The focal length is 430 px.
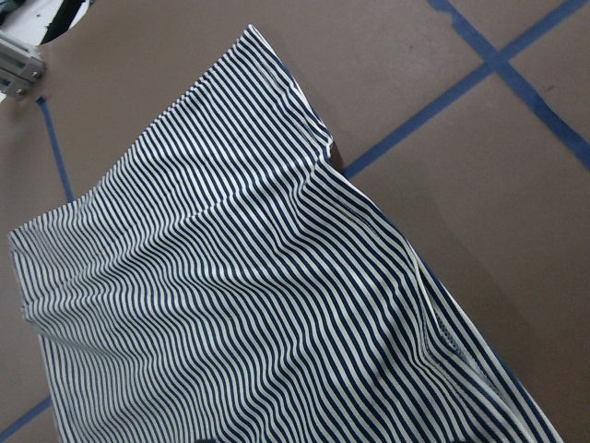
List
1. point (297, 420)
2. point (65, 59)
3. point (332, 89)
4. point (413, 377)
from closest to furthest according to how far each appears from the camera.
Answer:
point (413, 377)
point (297, 420)
point (332, 89)
point (65, 59)

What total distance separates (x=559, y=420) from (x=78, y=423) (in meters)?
0.39

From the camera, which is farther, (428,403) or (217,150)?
(217,150)

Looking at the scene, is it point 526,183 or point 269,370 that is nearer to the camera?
point 526,183

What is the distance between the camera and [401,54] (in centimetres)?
31.8

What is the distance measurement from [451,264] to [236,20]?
0.986 ft

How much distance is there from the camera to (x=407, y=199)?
0.965 ft

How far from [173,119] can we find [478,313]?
0.31m

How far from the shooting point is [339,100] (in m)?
0.34

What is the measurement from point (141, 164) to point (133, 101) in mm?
86

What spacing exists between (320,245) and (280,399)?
113 millimetres

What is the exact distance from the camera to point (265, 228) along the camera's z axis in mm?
338

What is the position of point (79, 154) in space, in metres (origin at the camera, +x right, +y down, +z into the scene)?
(-0.244, -0.074, 0.480)

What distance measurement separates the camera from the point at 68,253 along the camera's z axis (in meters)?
0.45

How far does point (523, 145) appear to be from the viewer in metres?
0.27

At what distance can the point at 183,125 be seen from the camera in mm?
406

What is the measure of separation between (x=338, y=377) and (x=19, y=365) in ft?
1.22

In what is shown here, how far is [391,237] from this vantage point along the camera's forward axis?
0.28m

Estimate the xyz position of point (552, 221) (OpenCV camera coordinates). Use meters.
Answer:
(0.151, 0.001, 0.251)

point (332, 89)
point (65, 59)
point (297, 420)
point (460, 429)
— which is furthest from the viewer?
point (65, 59)

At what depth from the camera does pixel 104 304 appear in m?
0.40

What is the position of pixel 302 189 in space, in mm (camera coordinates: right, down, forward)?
(5, -22, 306)

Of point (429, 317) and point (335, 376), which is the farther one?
point (335, 376)
